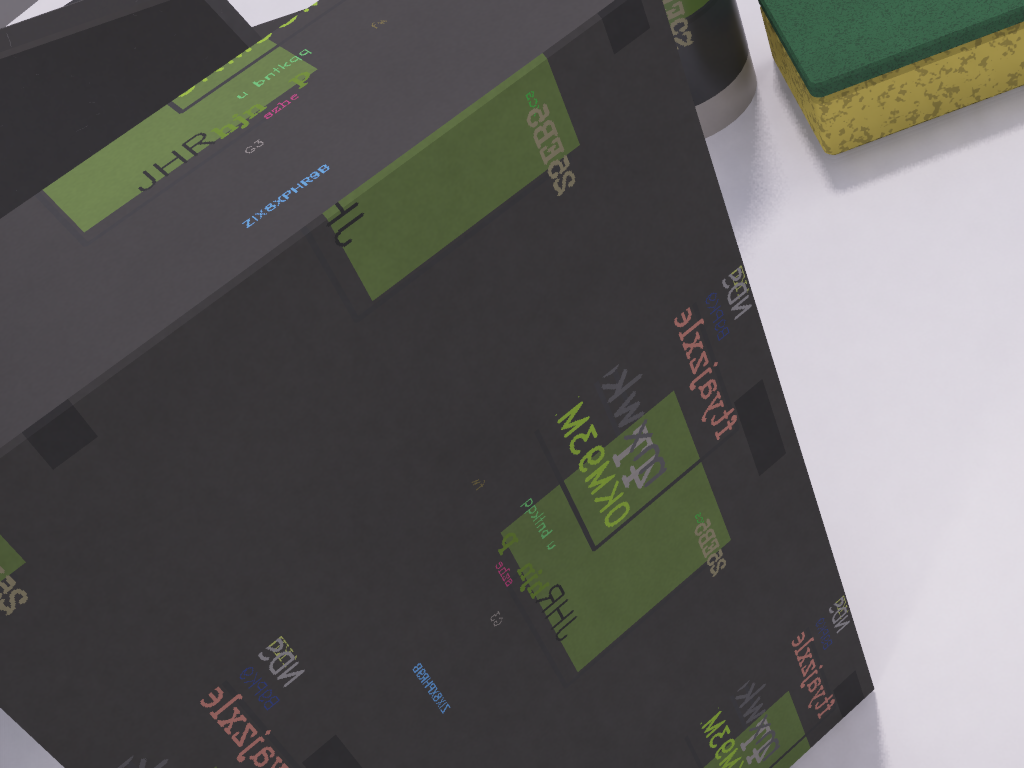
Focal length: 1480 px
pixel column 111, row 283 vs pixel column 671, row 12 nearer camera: pixel column 111, row 283
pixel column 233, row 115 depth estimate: 24.2 cm
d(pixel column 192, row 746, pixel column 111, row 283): 7.9 cm
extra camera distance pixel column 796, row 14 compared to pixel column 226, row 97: 27.5 cm
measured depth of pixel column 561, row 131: 23.2 cm
